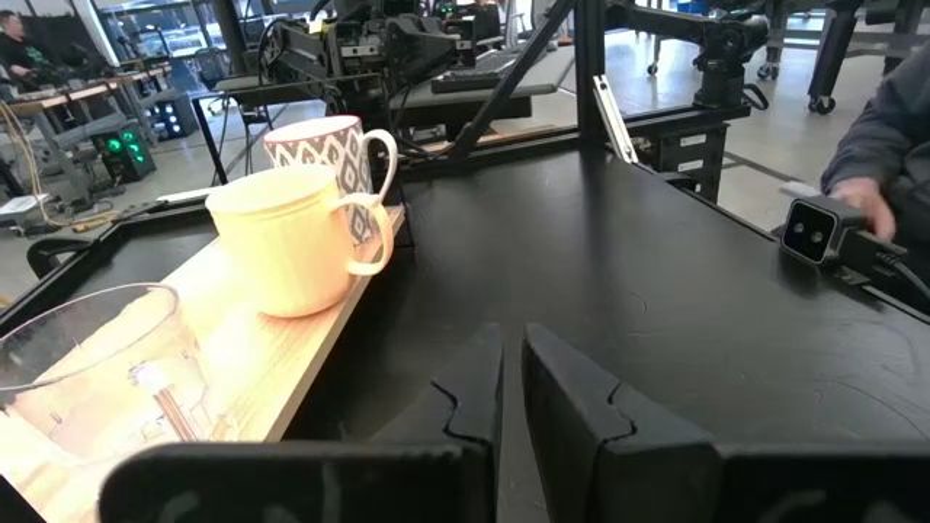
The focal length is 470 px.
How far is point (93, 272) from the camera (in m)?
0.572
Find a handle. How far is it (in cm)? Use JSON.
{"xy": [369, 201], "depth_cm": 30.8}
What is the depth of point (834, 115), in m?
3.635
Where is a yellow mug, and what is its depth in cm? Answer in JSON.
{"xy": [282, 227], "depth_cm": 29.2}
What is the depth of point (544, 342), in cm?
9.4
